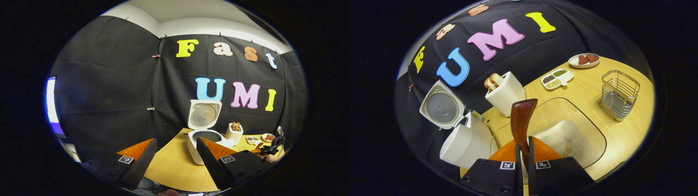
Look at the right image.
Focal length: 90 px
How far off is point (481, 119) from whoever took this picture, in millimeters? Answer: ~615mm
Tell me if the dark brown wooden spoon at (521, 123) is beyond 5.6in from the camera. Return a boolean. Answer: false
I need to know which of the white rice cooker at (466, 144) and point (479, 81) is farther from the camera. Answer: point (479, 81)
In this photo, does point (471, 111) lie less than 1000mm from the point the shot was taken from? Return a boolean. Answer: true
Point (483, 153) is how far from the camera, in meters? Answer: ~0.190m
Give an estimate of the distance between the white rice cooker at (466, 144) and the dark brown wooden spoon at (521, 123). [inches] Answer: ~7.7in
